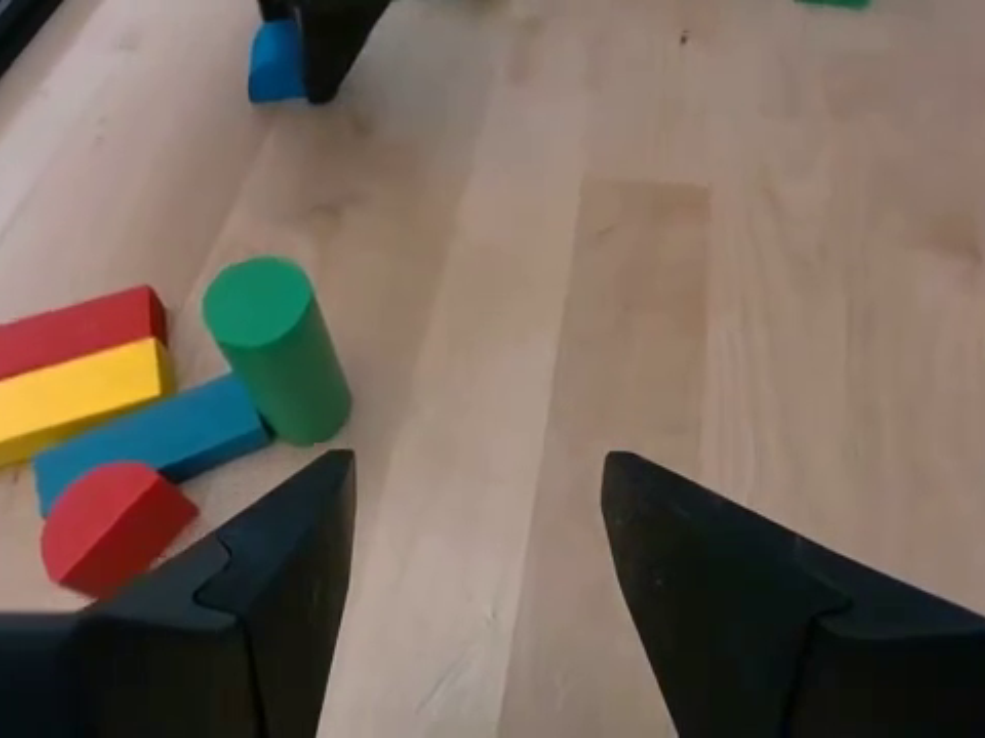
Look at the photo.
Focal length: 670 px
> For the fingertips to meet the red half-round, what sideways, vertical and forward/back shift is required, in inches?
left: 4, then down: 2, then forward: 2
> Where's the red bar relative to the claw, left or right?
left
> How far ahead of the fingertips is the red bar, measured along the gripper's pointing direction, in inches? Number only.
5
